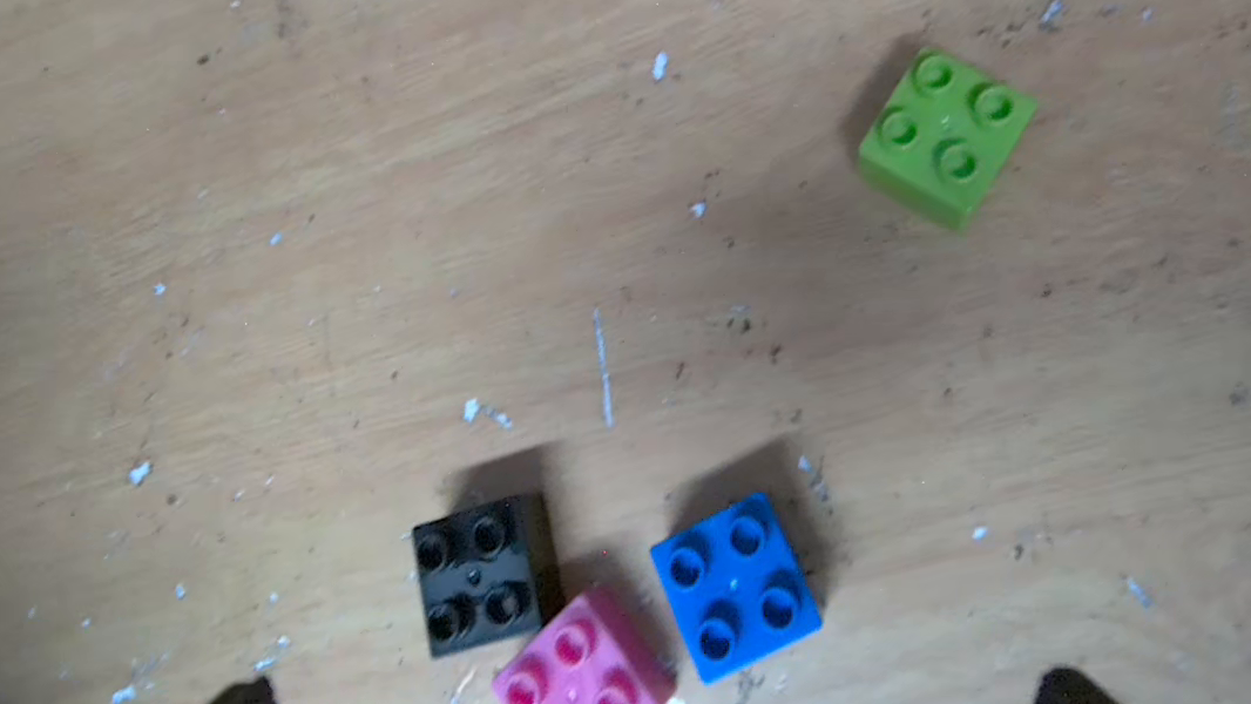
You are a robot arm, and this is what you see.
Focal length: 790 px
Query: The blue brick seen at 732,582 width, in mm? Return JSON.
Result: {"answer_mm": 32}
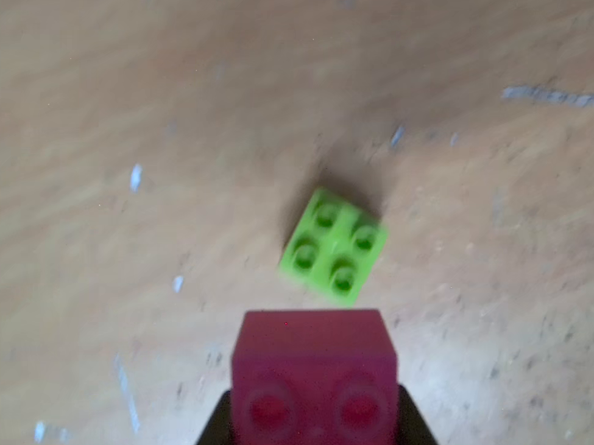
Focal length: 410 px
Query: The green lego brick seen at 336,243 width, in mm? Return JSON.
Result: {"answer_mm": 31}
